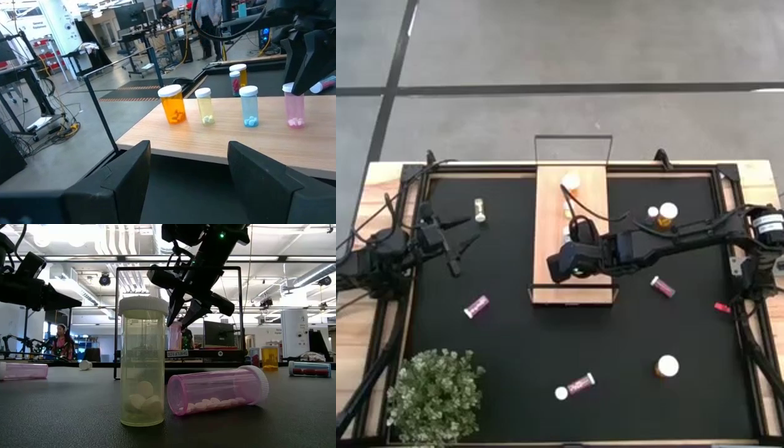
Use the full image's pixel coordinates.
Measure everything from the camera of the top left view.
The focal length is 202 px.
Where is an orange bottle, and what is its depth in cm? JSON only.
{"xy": [173, 102], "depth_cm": 37.7}
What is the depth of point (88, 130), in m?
2.201
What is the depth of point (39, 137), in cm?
237.5
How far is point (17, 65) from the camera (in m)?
2.276
